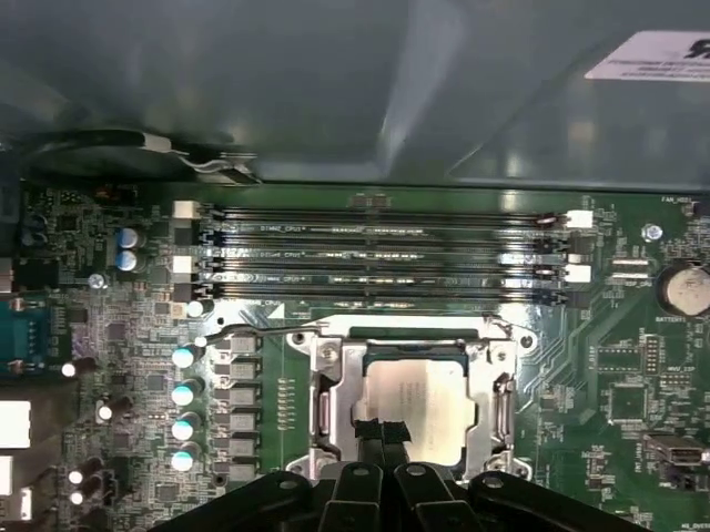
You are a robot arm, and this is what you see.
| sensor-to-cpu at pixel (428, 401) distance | 6.9 inches |
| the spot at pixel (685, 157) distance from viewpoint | 5.3 inches |
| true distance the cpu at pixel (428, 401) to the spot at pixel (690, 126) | 4.9 inches |
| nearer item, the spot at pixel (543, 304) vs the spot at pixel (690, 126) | the spot at pixel (690, 126) |
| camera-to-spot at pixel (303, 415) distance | 7.2 inches |
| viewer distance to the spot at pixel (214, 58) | 3.2 inches |
